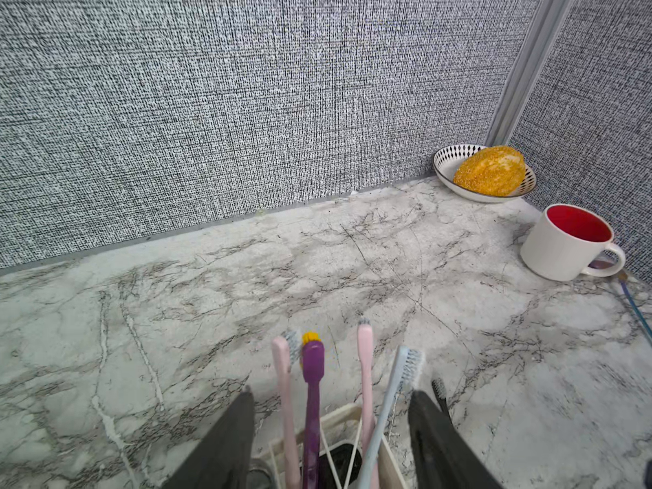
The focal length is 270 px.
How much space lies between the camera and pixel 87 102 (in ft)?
1.220

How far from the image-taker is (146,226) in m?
0.489

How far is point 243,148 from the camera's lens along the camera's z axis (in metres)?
0.482

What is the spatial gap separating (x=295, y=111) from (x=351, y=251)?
0.248 metres

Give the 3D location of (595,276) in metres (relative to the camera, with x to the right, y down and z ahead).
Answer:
(0.393, 0.044, 0.395)

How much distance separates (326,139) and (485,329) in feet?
1.305

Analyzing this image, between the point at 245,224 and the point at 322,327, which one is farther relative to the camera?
the point at 245,224

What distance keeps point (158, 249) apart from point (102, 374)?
0.189 metres

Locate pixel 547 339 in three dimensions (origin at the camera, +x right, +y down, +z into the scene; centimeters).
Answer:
(28.3, 11.4, 34.7)

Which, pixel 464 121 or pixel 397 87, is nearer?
pixel 397 87

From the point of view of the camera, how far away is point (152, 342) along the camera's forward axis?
0.337 m

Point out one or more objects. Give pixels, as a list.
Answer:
- light blue brush (393, 398)
- purple brush (312, 381)

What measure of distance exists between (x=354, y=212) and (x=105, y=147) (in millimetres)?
406

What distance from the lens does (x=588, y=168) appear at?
51.4cm

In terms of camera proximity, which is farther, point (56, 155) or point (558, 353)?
point (56, 155)

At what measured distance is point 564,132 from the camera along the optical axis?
53.8 cm

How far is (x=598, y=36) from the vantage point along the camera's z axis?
0.466m

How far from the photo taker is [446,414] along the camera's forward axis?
0.932 ft
